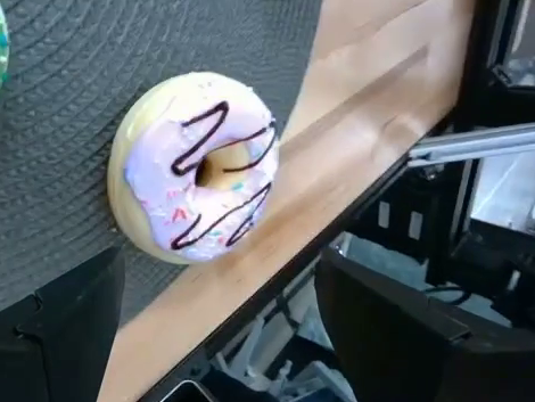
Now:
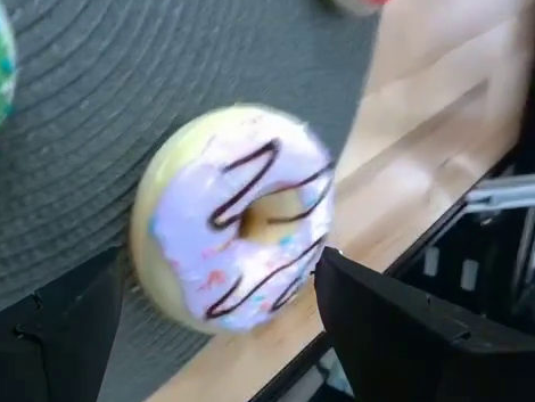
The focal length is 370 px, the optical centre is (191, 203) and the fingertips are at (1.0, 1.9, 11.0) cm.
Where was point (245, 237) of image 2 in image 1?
[203, 183]
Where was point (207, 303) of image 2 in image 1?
[172, 236]
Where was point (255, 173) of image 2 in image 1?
[209, 129]
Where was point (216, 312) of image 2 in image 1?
[181, 243]
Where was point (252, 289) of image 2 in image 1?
[210, 226]
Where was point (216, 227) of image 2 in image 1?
[178, 173]
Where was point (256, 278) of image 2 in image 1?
[214, 216]
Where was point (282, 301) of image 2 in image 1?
[237, 236]
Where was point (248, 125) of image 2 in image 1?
[203, 89]
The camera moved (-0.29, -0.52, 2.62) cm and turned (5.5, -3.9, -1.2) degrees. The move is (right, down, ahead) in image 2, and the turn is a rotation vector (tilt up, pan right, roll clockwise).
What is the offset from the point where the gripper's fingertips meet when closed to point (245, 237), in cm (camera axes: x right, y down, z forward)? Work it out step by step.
In image 1: (203, 183)
Lens distortion: small
With the camera's turn undone = (203, 183) rotated by (-5.5, 3.9, 1.2) degrees = (228, 219)
Parallax in y = 219 - 237 = -18 px
Pixels from centre = 219 - 203 = 16 px
Depth = (focal length * move down - pixels from centre * move ahead) / parallax = (370 * (-0.52) - 16 * 2.62) / (-18) = (-192.4 - 41.92) / (-18) = -234.32 / (-18) = 13.0 cm
Right of the camera = (x - centre x) * depth / focal length = (245 - 191) * 13.0 / 370 = 1.9 cm
Down from the camera = (y - centre y) * depth / focal length = (237 - 203) * 13.0 / 370 = 1.2 cm
From the fingertips = (right, down, depth) - fingertips = (1.9, 1.2, 13.0) - (1.0, 1.9, 11.0) = (0.9, -0.7, 2.0) cm
Between the fingers? no
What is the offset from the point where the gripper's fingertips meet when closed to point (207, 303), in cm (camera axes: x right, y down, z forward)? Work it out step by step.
In image 1: (172, 236)
Lens distortion: small
With the camera's turn undone = (172, 236) rotated by (-5.5, 3.9, 1.2) degrees = (196, 272)
Parallax in y = 272 - 303 = -31 px
Pixels from centre = 272 - 203 = 69 px
Depth = (focal length * move down - pixels from centre * move ahead) / parallax = (370 * (-0.52) - 69 * 2.62) / (-31) = (-192.4 - 180.78) / (-31) = -373.18 / (-31) = 12.0 cm
Right of the camera = (x - centre x) * depth / focal length = (207 - 191) * 12.0 / 370 = 0.5 cm
Down from the camera = (y - centre y) * depth / focal length = (303 - 203) * 12.0 / 370 = 3.2 cm
From the fingertips = (right, down, depth) - fingertips = (0.5, 3.2, 12.0) - (1.0, 1.9, 11.0) = (-0.5, 1.3, 1.0) cm
Between the fingers? maybe
